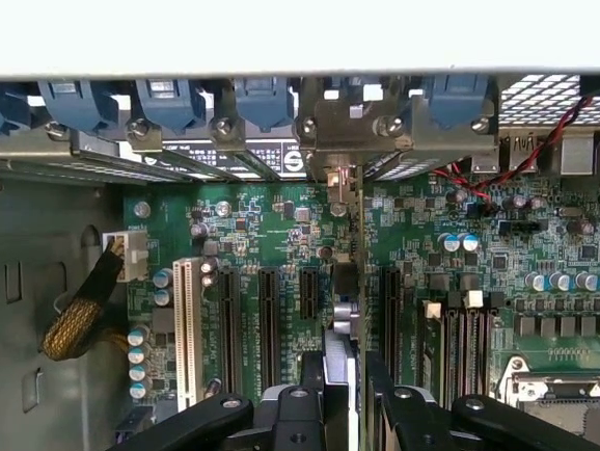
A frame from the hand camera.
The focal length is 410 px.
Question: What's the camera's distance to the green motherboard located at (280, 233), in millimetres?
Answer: 209 mm from the camera.

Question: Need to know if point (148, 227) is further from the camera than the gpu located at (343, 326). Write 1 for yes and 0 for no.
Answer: 1

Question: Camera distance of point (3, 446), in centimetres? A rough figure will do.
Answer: It's 14 cm away.

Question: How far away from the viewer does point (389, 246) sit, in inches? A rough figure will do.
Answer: Maybe 8 in.

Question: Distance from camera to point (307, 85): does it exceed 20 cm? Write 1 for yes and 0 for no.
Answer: 0

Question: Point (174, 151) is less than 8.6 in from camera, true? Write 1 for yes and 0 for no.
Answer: 1

